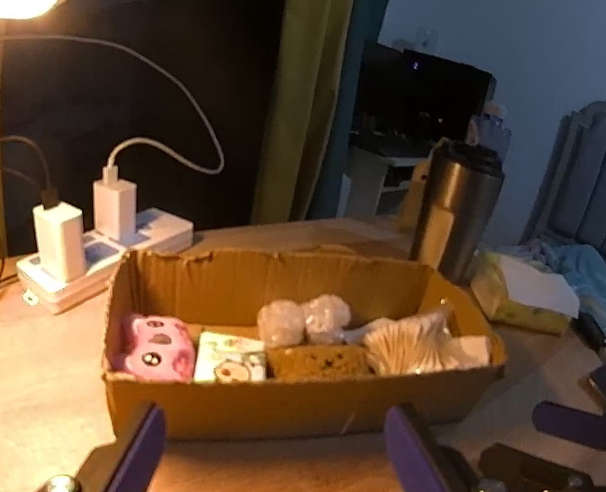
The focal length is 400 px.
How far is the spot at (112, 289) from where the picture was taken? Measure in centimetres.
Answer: Roughly 22.3 centimetres
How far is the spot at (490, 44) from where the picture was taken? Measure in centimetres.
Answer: Roughly 169.3 centimetres
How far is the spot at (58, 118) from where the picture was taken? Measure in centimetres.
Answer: Roughly 60.5 centimetres
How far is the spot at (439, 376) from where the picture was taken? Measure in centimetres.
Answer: Roughly 21.5 centimetres
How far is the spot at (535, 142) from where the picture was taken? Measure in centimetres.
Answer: Roughly 176.6 centimetres
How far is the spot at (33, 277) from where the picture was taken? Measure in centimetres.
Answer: Roughly 28.5 centimetres
